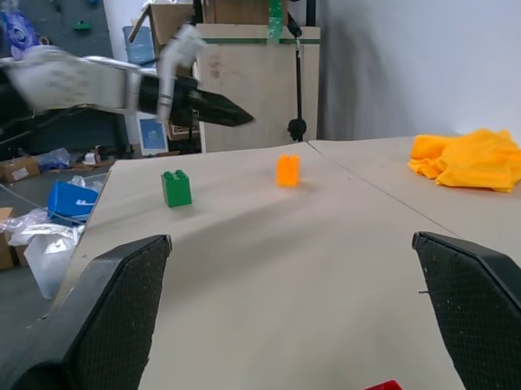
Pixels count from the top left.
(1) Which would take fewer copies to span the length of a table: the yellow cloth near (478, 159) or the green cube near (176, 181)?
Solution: the yellow cloth
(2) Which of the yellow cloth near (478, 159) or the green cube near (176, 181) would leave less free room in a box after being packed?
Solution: the yellow cloth
